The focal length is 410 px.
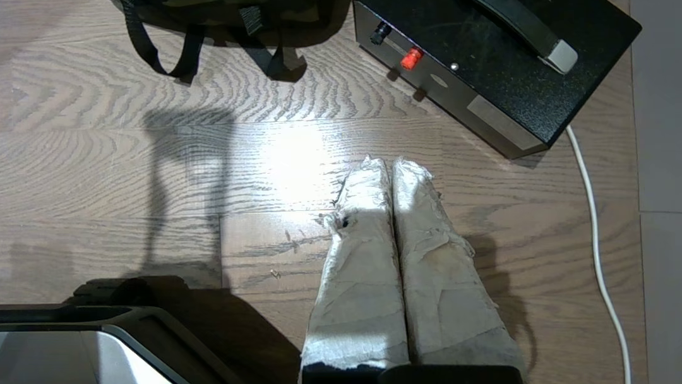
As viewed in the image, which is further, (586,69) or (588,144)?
(588,144)

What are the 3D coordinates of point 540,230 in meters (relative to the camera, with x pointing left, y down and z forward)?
(-0.282, 0.054, 0.566)

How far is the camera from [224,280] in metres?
0.59

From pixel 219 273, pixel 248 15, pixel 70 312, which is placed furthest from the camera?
pixel 219 273

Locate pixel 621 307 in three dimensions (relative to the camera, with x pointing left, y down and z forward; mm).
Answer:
(-397, 163, 560)

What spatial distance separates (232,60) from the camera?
60.5 centimetres

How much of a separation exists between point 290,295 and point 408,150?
0.27 metres

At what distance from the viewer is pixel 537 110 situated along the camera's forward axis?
16.83 inches

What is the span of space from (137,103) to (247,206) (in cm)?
22.5

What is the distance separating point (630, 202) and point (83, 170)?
79.3 centimetres

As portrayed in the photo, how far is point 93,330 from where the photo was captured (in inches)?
13.55

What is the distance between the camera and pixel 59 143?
0.62 meters

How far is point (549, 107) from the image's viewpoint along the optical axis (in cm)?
42.7

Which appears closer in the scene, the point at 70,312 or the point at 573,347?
the point at 70,312

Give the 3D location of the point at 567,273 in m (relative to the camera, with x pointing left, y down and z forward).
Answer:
(-0.320, 0.115, 0.563)

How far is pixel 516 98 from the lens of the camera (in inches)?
16.90

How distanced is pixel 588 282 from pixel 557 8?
0.37 meters

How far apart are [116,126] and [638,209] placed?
2.503 ft

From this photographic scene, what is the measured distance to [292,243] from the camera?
590 millimetres

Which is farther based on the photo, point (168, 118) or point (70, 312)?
point (168, 118)

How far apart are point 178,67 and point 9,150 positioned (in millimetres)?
288

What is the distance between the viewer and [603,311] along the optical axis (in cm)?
56.1

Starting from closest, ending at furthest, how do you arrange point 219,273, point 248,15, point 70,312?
point 70,312
point 248,15
point 219,273
